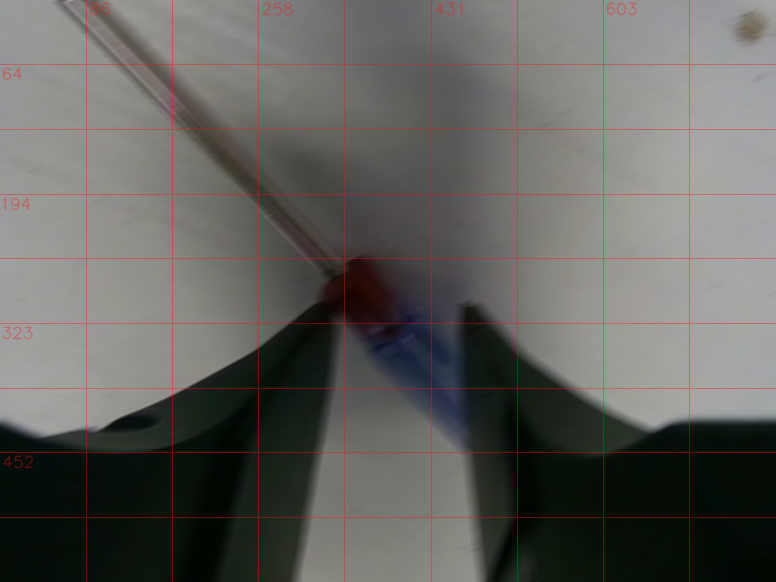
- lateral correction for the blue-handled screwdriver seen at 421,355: 0.7 centimeters to the right
